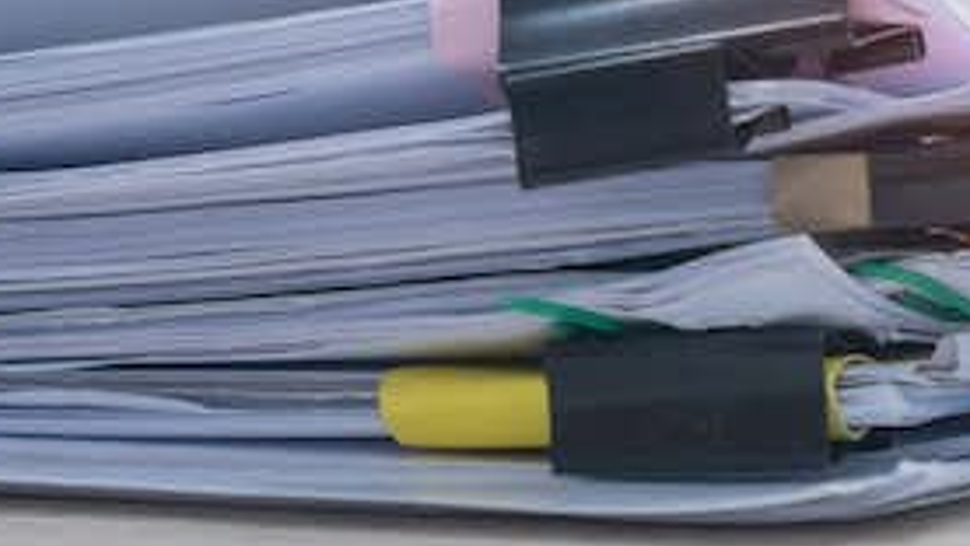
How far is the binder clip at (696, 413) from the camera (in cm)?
33.8
